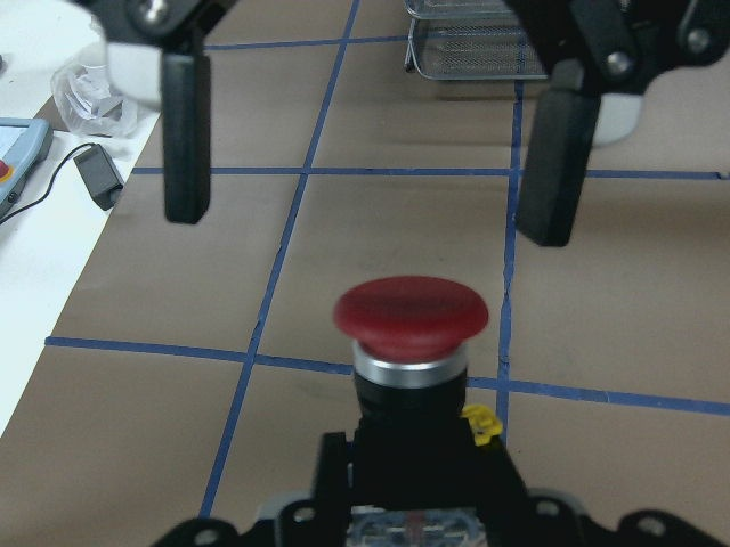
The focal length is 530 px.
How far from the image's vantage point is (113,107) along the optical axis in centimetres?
78.5

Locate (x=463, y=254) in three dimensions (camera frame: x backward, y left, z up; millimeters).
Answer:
(-528, -95, 21)

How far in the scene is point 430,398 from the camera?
0.13m

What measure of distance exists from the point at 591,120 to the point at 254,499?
1.376ft

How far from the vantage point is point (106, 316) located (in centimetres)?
57.1

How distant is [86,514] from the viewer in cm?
46.5

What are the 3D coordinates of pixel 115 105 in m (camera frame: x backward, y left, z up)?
(-0.783, 0.374, 0.253)

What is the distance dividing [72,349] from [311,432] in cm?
28.5

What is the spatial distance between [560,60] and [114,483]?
50.5 cm

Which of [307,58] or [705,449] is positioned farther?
[307,58]

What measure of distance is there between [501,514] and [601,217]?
46.3 cm

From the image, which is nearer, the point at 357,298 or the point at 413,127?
the point at 357,298

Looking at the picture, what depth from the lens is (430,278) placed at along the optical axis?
0.457 ft

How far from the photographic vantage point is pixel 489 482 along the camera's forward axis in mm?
130

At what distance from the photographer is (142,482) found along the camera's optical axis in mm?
471

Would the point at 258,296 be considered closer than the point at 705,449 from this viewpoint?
No

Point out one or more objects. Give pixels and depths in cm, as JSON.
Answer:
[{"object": "red cap", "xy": [411, 313], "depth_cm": 12.6}]

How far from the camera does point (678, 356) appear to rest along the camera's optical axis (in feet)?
1.45
